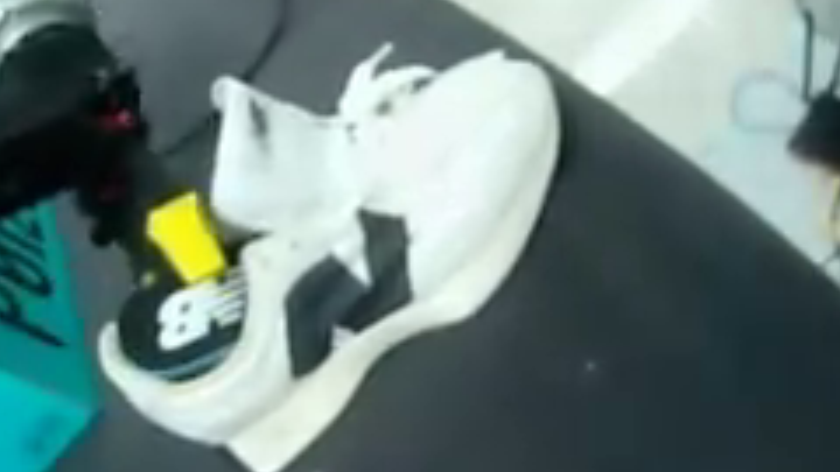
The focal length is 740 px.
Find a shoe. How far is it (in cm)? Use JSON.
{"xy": [400, 215], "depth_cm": 37.4}
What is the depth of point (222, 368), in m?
0.36
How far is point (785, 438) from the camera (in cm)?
29.4
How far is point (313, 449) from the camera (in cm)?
41.4
